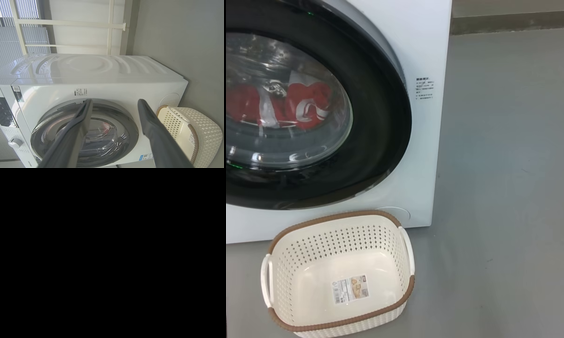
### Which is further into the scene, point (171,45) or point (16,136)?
Point (171,45)

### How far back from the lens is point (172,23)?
584 mm

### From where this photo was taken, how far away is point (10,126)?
433 mm

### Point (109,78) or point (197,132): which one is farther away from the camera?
Point (109,78)

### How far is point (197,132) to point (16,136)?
673 mm

